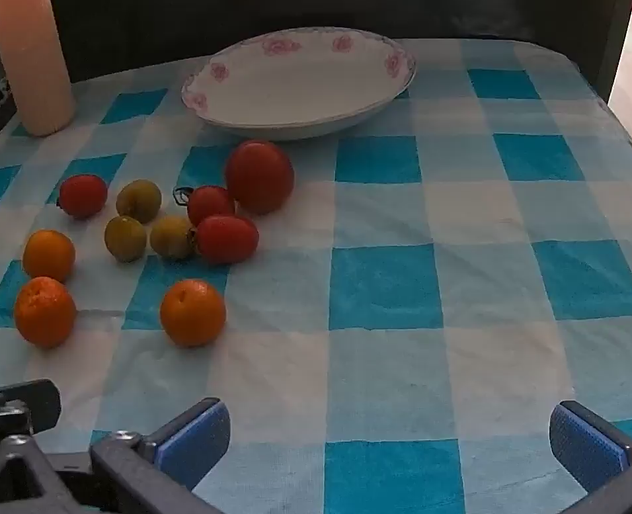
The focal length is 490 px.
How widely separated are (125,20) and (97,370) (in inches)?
14.71

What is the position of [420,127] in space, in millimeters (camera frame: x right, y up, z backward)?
(74, 96, -347)

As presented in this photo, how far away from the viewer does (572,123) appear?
1.109 ft

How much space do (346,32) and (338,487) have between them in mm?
377

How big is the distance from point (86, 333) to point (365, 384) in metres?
0.152

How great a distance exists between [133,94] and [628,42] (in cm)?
157.2

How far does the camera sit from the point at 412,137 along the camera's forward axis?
0.339 metres

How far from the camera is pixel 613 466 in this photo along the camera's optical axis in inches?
3.16

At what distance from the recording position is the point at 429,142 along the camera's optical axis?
0.332 meters

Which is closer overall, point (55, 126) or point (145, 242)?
point (145, 242)

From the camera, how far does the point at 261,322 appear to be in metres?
0.239

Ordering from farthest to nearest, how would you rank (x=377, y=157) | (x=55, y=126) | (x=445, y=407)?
(x=55, y=126)
(x=377, y=157)
(x=445, y=407)

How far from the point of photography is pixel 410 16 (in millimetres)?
427

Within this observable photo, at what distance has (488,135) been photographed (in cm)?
33.3

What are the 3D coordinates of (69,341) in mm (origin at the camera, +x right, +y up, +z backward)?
(-135, -43, -242)

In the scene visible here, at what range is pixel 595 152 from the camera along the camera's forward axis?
1.018ft

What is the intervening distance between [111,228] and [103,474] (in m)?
0.218

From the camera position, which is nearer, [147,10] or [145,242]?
[145,242]

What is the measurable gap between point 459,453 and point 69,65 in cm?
53.6

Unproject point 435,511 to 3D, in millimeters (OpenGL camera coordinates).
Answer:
(43, -96, -165)

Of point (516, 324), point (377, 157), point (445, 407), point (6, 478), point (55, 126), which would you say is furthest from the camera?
point (55, 126)

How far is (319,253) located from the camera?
0.877 feet

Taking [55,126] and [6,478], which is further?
[55,126]
